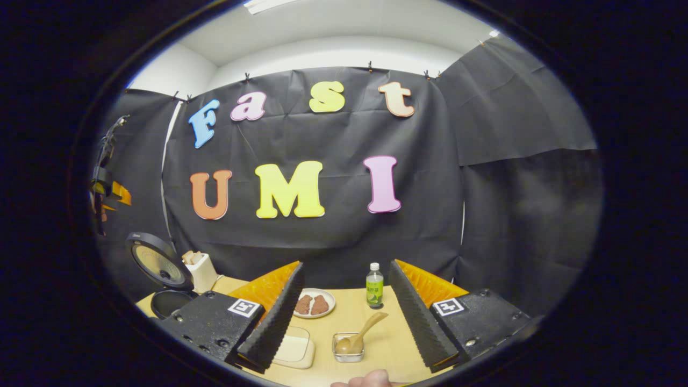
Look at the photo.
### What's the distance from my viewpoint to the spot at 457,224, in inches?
31 in.

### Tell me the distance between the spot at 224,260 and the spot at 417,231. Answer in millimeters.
1093 mm.

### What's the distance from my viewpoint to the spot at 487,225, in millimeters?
623 mm.

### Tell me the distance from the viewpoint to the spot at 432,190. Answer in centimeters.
82 cm.

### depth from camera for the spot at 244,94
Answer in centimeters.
78 cm.

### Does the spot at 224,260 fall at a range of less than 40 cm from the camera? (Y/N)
N.

